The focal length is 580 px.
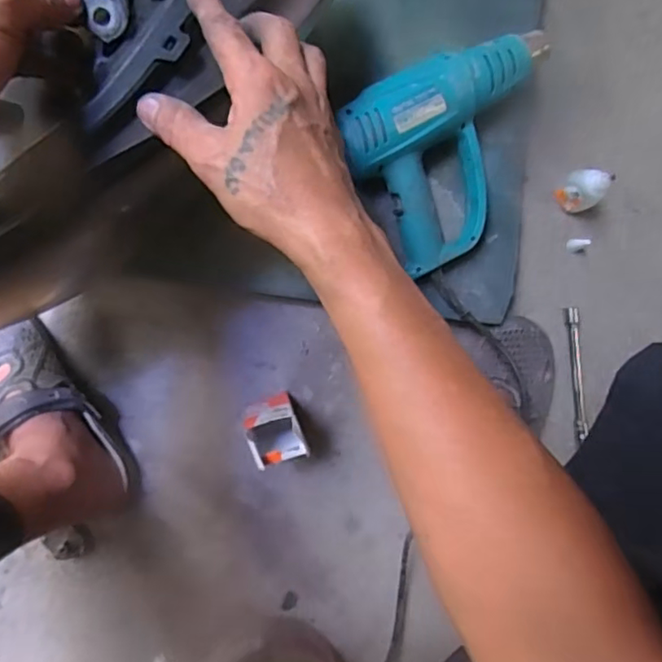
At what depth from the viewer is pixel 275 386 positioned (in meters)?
0.63

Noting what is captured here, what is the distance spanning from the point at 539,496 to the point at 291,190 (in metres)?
0.18

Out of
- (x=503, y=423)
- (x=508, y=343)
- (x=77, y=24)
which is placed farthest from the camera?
(x=508, y=343)

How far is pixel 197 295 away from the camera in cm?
60.7

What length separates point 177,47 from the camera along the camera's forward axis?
0.34m

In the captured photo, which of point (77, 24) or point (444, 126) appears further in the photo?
point (444, 126)

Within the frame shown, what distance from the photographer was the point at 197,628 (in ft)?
2.06

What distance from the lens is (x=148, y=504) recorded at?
627 mm

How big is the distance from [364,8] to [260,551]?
22.99 inches

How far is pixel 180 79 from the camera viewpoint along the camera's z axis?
353mm

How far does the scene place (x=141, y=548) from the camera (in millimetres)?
625

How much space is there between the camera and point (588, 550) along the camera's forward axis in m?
0.24

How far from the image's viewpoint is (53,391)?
54.3 cm

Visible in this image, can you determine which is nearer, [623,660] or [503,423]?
[623,660]

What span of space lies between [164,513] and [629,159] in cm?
65.9

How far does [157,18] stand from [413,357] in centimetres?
25.1

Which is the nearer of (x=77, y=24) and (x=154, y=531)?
(x=77, y=24)

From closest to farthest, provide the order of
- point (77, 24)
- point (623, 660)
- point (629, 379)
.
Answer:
point (623, 660)
point (77, 24)
point (629, 379)

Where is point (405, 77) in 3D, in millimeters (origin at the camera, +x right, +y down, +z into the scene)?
(71, -239, 540)

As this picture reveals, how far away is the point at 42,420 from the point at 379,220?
1.213 ft

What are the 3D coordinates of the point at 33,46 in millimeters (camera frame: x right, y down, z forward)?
(-172, -165, 333)

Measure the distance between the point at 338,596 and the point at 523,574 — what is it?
0.45 m

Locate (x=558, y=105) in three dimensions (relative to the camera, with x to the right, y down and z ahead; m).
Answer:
(0.261, -0.259, 0.658)
